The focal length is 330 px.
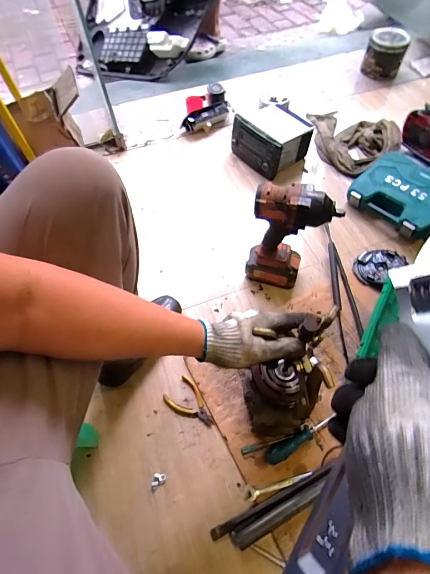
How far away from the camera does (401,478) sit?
0.132 m

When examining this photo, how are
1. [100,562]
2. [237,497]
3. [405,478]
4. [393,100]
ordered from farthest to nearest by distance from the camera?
[393,100]
[237,497]
[100,562]
[405,478]

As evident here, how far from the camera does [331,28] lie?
2104 mm

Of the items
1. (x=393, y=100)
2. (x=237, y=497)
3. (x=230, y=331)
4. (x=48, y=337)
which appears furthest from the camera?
(x=393, y=100)

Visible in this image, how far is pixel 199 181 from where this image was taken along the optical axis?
1.086 m

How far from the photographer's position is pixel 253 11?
7.457 feet

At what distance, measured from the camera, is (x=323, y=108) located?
1304 mm

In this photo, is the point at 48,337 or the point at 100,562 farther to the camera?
the point at 48,337

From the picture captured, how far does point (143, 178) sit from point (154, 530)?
0.953 m

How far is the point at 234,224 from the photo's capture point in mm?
1004

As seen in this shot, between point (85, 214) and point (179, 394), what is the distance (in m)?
0.462

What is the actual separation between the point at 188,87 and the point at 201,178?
1.997 feet

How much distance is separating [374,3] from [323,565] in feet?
9.138

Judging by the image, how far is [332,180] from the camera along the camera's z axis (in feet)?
3.480

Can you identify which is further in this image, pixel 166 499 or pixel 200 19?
pixel 200 19

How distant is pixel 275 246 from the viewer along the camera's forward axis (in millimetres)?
749

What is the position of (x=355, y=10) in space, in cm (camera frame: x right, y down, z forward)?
(90.4, -178.1, 210.5)

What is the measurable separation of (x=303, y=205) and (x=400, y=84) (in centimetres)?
124.9

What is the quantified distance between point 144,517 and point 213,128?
48.10 inches

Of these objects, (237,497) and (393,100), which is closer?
(237,497)

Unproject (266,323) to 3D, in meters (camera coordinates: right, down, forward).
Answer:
(0.067, 0.048, 0.428)

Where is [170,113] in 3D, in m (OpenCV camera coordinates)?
(-0.171, -0.672, 1.268)

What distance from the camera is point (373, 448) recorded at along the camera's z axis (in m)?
0.147
